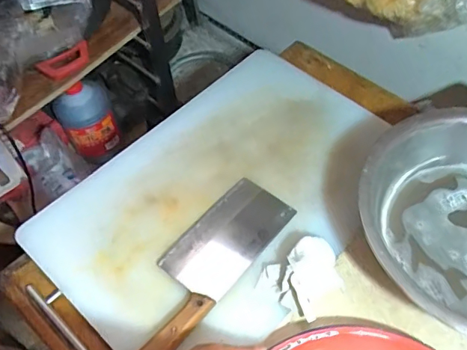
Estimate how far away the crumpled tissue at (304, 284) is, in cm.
59.6
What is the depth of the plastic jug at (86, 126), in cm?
119.3
